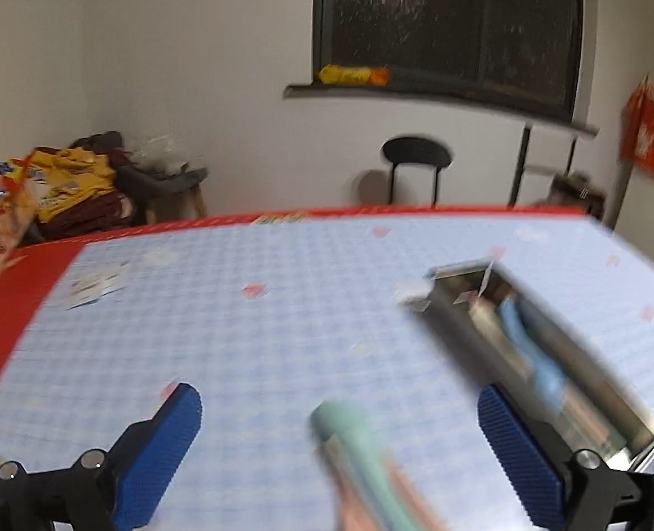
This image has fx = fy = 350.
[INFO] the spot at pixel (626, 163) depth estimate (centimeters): 144.9
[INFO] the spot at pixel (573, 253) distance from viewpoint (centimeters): 50.4
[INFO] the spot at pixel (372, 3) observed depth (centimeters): 108.4
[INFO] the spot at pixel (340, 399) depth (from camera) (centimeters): 27.0
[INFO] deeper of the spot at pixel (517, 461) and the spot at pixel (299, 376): spot at pixel (299, 376)
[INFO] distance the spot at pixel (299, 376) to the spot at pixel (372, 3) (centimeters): 140.9
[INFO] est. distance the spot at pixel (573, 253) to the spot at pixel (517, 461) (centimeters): 58.5
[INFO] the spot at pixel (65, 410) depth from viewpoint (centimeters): 23.3
